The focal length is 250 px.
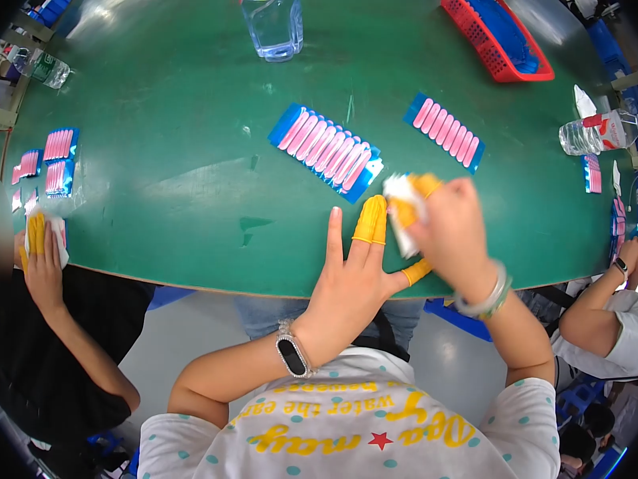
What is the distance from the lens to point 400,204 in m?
0.246

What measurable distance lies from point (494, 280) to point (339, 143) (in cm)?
22.3

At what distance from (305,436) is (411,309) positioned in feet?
1.159

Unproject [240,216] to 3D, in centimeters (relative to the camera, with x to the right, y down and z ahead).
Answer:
(-8.8, -2.6, 26.6)

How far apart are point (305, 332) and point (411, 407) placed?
138mm

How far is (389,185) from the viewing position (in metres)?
0.257

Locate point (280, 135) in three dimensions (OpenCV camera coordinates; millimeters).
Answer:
(-44, -116, 256)

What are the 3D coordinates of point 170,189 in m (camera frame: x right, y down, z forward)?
(-0.185, -0.061, 0.261)

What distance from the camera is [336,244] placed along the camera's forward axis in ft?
0.794

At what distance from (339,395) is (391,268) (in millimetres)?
156

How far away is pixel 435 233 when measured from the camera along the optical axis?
0.693 feet

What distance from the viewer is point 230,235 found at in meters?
0.267

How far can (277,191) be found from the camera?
0.865 feet

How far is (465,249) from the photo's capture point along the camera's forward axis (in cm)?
20.3

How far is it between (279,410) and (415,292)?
204 millimetres

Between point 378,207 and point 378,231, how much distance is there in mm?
25

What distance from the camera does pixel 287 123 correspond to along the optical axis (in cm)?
25.4

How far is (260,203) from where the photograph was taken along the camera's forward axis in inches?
10.41
